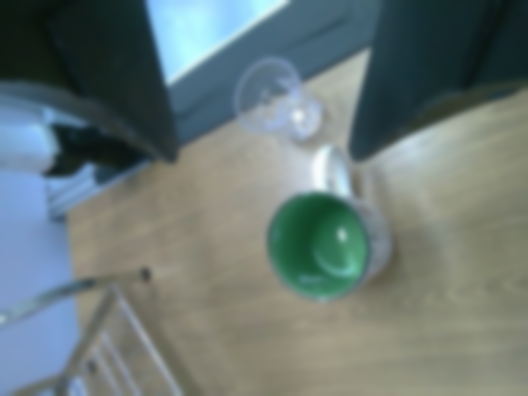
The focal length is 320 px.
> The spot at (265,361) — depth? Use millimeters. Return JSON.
{"answer_mm": 440}
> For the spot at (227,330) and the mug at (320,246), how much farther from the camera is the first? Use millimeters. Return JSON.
{"answer_mm": 81}
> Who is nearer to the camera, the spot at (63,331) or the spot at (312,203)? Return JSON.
{"answer": "spot at (312,203)"}
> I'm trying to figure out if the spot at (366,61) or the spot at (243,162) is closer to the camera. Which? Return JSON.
{"answer": "spot at (366,61)"}
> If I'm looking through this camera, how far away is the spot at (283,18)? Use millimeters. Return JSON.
{"answer_mm": 449}
